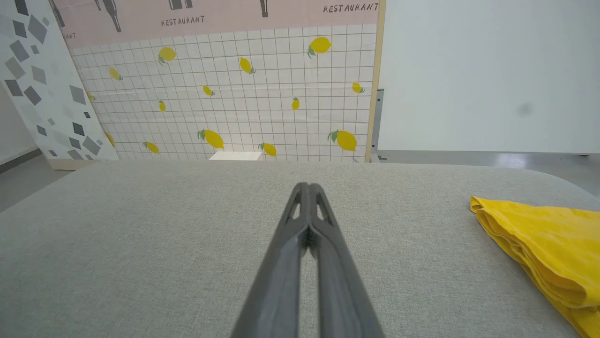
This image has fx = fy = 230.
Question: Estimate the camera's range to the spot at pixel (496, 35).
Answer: 0.851 m

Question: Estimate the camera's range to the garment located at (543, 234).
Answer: 0.234 m

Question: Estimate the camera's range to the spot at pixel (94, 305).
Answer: 0.227 m

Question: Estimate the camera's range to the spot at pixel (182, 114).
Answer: 1.023 m

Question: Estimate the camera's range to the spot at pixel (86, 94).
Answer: 1.038 m

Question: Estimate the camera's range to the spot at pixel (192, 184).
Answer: 0.416 m

